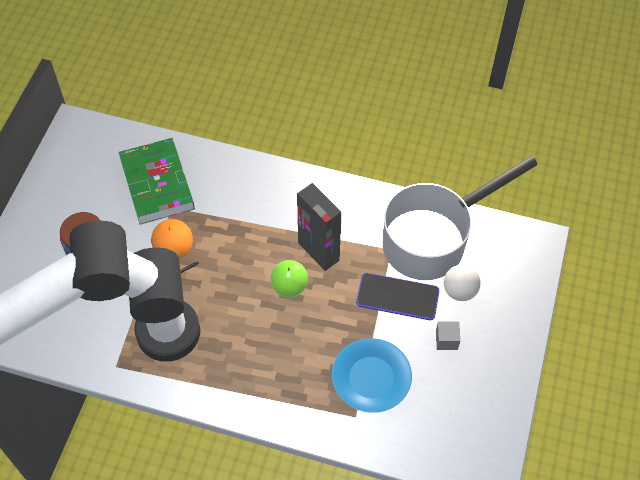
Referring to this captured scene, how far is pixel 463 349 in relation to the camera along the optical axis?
1.898 m

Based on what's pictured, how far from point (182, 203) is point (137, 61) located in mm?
1590

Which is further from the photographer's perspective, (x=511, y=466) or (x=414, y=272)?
(x=414, y=272)

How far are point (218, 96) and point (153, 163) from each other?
136.2 cm

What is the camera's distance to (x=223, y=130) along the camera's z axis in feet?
10.914

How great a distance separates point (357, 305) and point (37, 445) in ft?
3.567

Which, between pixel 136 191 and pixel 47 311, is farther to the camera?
pixel 136 191

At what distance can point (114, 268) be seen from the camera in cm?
159.7

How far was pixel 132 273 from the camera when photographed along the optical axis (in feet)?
5.437

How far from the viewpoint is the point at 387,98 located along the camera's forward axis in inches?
133.85

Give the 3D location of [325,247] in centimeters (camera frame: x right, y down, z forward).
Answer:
(1.0, 1.4, 190.2)

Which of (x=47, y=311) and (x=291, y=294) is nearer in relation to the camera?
(x=47, y=311)

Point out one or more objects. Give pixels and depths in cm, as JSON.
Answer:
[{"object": "box", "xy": [319, 226], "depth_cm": 186.3}, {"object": "block", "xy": [447, 335], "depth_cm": 186.8}]

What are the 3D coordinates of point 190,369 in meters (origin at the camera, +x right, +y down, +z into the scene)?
(-0.243, 0.243, 1.874)

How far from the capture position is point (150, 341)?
6.116 feet

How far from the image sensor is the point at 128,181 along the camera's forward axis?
205.5 cm

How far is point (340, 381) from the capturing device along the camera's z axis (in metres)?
1.850

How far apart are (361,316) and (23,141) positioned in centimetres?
78.7
